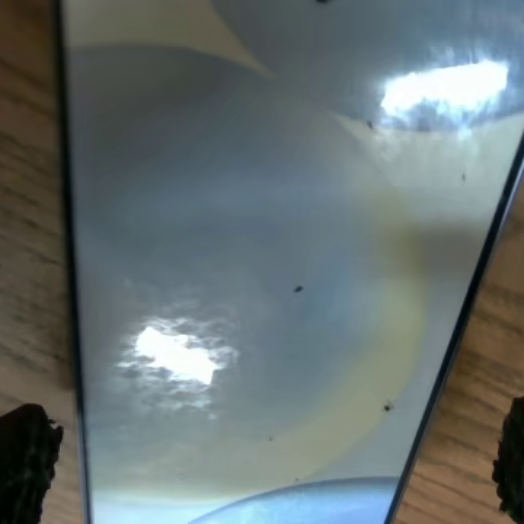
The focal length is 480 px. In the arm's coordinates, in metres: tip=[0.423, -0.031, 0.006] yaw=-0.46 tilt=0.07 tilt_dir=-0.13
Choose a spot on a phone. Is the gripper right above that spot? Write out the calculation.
Phone: at (299, 133)
Where the gripper would land: (274, 383)
Gap right in the image ≈ 0.005 m
Gap up in the image ≈ 0.056 m
Image right, in the arm's axes = (cos(yaw), sin(yaw)) = (cos(-0.46), sin(-0.46)) = (0.896, -0.444)
Image up, in the arm's axes = (-sin(yaw), cos(yaw)) = (0.444, 0.896)
Move = gap right × image right + gap up × image up = 0.005 × (0.896, -0.444) + 0.056 × (0.444, 0.896) = (0.029, 0.048) m
Goal = tip + move = (0.423, -0.031) + (0.029, 0.048) = (0.452, 0.017) m
Distance to move = √(0.029² + 0.048²) = 0.056 m
Lined up (within 0.02 m)? 0.056 ≥ 0.02, so no
